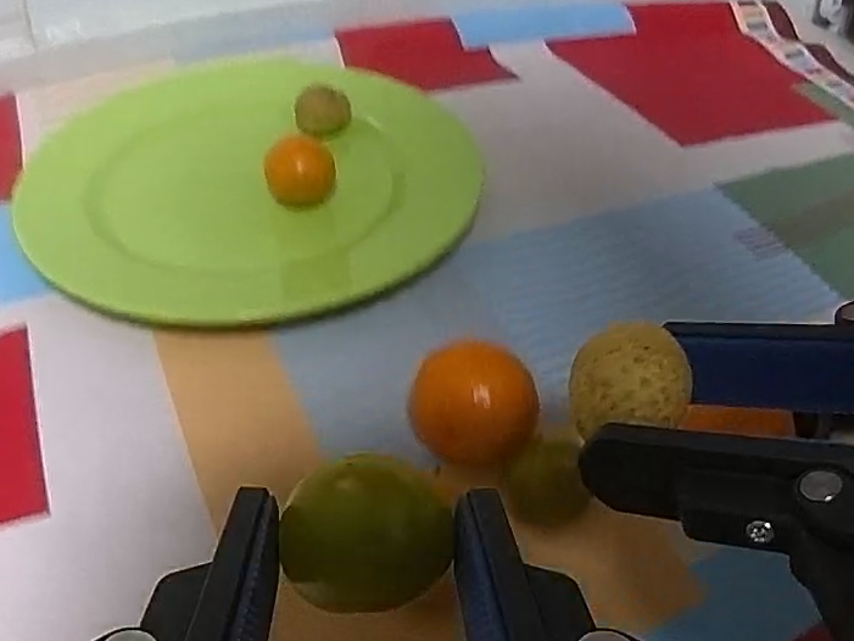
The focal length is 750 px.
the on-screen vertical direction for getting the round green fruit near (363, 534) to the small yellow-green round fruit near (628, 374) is up
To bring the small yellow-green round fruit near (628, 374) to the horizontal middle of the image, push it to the left.
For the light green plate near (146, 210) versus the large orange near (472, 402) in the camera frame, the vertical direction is up.
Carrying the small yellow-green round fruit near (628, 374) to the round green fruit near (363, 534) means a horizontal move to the left in the frame.
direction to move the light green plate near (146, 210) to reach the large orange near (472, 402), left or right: right
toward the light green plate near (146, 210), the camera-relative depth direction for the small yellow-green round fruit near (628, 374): farther
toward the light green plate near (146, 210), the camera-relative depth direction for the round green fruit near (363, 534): farther
